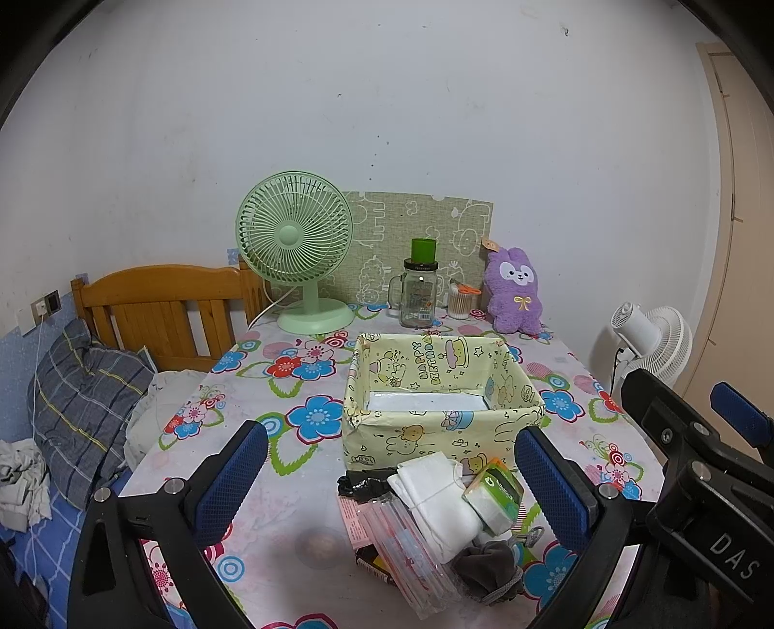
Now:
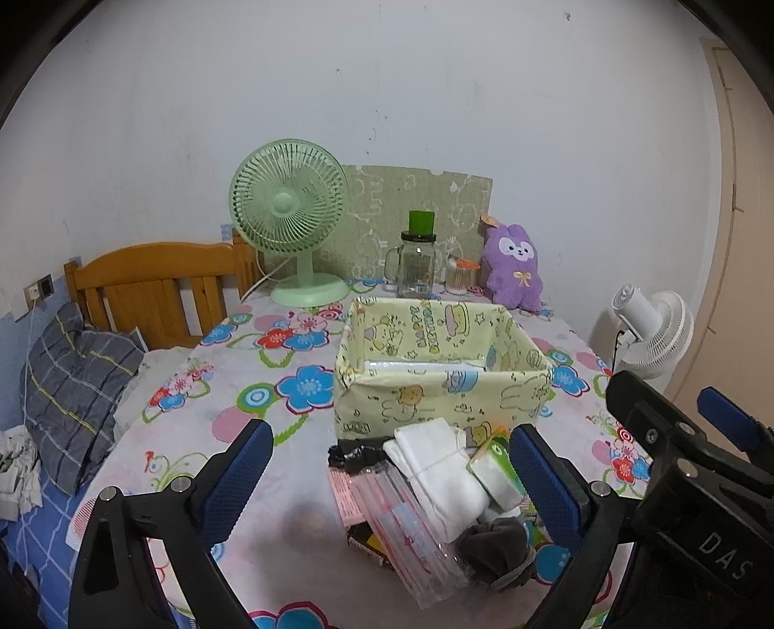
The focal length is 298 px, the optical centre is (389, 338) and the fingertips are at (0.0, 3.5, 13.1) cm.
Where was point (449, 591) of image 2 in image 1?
[444, 605]
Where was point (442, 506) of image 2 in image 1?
[439, 533]
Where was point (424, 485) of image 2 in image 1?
[424, 514]
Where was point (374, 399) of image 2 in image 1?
[379, 437]
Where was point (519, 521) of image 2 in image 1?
[508, 545]
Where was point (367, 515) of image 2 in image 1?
[373, 539]
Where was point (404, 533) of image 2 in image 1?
[406, 555]
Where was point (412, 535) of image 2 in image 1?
[412, 557]
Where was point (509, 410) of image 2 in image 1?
[503, 443]
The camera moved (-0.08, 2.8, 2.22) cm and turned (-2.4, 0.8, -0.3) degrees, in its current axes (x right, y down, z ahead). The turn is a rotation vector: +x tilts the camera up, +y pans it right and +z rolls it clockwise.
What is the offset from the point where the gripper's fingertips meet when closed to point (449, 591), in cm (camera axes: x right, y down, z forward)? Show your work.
Match in image 1: (444, 605)
Lens distortion: too large to triangulate
Depth by eye ~ 12.8 cm
Right of the camera ~ 3.6 cm
Down from the camera ~ 15.2 cm
Offset = (right, down, depth) - fingertips = (3.6, 15.2, 12.8) - (0.0, 3.5, 13.1) = (3.6, 11.7, -0.3) cm
Would the fingertips close on that exact spot? no
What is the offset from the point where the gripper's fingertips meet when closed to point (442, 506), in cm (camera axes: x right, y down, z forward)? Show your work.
Match in image 1: (439, 533)
Lens distortion: too large to triangulate
Depth by eye ~ 17.5 cm
Right of the camera ~ 3.5 cm
Down from the camera ~ 11.3 cm
Offset = (right, down, depth) - fingertips = (3.5, 11.3, 17.5) - (0.0, 3.5, 13.1) = (3.5, 7.8, 4.4) cm
Would the fingertips close on that exact spot? no
